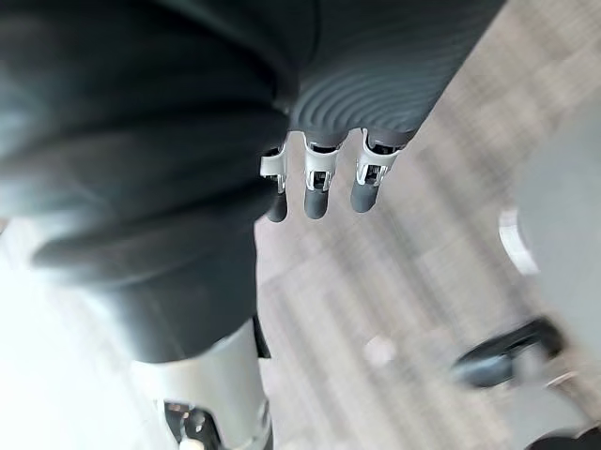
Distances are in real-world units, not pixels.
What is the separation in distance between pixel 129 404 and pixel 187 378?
1273mm

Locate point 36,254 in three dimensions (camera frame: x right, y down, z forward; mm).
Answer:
(-47, 3, 52)

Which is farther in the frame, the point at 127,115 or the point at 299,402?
the point at 299,402

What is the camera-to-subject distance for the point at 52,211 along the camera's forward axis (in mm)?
47

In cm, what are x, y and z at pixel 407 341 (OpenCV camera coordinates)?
(24.2, 22.2, 60.1)

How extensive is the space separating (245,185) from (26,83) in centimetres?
3.7

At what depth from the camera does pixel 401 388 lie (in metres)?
0.612

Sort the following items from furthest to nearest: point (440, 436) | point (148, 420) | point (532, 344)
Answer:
point (148, 420) → point (440, 436) → point (532, 344)

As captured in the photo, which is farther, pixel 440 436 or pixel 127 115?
pixel 440 436

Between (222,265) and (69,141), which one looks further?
(222,265)

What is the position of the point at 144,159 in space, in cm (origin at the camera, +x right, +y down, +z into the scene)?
(-2.4, -1.3, 4.7)

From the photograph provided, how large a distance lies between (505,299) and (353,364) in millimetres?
336

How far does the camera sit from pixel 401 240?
0.593 metres

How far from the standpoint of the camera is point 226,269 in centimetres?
6.4

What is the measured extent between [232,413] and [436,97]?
112 millimetres

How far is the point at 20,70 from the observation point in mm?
36

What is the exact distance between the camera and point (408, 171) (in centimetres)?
57.8

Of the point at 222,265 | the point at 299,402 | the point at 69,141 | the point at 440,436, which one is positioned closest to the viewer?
the point at 69,141

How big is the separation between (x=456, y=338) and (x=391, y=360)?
14.1cm

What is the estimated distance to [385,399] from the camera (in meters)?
0.628

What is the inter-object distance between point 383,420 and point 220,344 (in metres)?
0.718

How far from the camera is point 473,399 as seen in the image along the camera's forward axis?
1.808 feet

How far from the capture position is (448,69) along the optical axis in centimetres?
8.0
